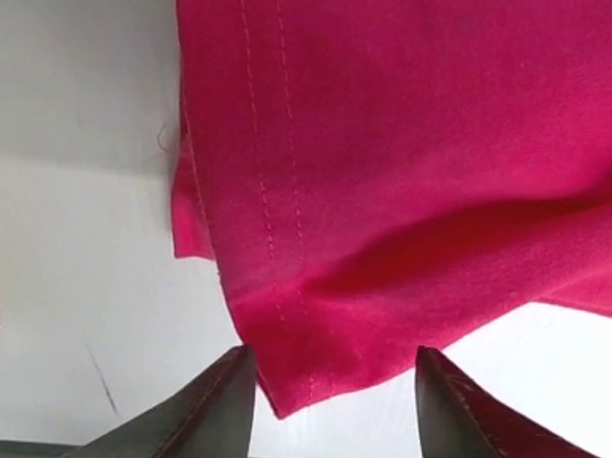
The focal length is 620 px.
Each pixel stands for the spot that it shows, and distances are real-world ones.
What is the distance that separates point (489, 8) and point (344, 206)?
5.9 centimetres

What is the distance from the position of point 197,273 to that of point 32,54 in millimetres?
90

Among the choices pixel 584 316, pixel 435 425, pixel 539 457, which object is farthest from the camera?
pixel 584 316

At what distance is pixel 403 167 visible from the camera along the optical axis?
15.8cm

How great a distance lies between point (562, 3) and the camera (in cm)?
13.5

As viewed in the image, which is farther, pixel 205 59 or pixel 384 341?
pixel 384 341

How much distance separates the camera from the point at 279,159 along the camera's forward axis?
0.158m

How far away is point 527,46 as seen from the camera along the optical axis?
0.140 meters

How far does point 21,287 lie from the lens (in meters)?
0.236

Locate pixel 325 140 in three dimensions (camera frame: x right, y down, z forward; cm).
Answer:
(0.4, -2.1, 15.6)

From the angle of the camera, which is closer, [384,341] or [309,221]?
[309,221]

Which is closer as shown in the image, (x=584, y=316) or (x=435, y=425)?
(x=435, y=425)

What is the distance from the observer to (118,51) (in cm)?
16.0

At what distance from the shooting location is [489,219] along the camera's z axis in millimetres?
170

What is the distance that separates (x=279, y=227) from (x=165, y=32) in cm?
5.5

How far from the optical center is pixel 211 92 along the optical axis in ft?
0.489

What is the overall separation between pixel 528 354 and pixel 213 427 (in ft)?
0.595

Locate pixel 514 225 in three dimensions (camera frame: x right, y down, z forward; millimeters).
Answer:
(56, -1, 169)

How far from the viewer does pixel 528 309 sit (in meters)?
0.224

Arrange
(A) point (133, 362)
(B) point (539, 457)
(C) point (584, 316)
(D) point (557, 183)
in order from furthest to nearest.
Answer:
(A) point (133, 362), (C) point (584, 316), (D) point (557, 183), (B) point (539, 457)

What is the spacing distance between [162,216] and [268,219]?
52 millimetres

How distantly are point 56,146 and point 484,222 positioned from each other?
0.123 metres

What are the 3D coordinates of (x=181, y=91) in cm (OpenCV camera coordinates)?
(-3.3, -3.5, 16.7)
